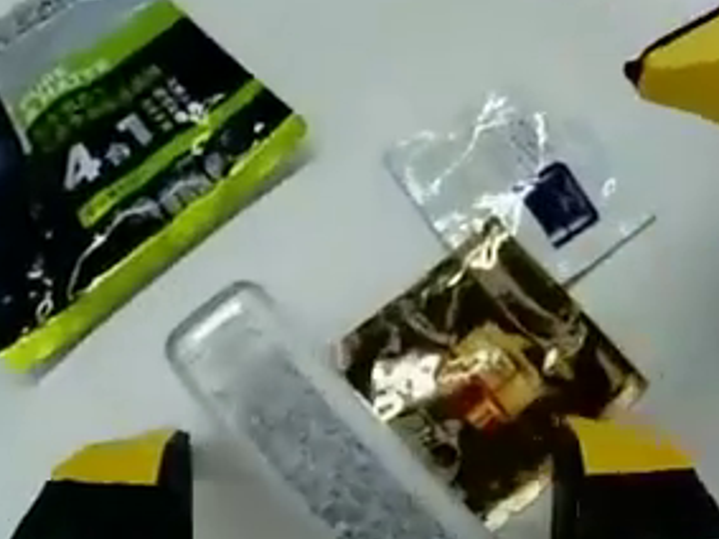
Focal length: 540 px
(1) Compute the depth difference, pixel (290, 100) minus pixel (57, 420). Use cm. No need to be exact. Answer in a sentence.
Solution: Pixel (290, 100) is farther by 4 cm.
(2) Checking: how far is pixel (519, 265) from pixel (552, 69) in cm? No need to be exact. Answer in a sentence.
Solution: It's about 8 cm.
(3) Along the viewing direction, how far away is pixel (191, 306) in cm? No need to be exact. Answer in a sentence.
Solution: The depth is 14 cm.
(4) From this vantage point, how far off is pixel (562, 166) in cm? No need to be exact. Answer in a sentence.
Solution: I'd say 16 cm.
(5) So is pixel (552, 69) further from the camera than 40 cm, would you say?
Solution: No
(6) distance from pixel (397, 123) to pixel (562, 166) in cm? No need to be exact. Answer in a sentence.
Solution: It comes to 5 cm.
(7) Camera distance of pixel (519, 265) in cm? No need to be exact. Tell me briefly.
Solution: About 15 cm from the camera.
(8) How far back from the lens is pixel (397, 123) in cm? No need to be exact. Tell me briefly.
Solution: Around 16 cm.
